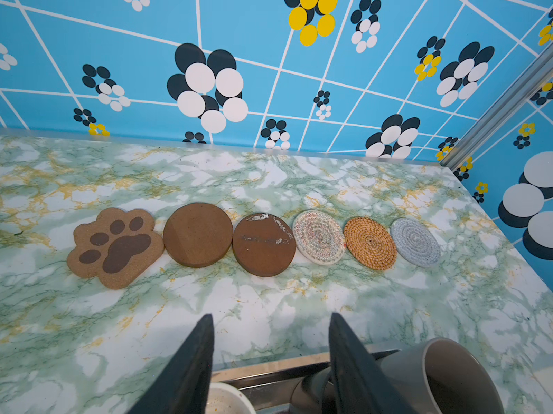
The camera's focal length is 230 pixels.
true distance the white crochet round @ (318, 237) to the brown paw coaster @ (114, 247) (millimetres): 331
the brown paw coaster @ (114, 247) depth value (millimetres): 337
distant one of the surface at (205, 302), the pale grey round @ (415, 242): pale grey round @ (415, 242)
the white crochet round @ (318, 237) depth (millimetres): 436
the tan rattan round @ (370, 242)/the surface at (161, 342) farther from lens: tan rattan round @ (370, 242)
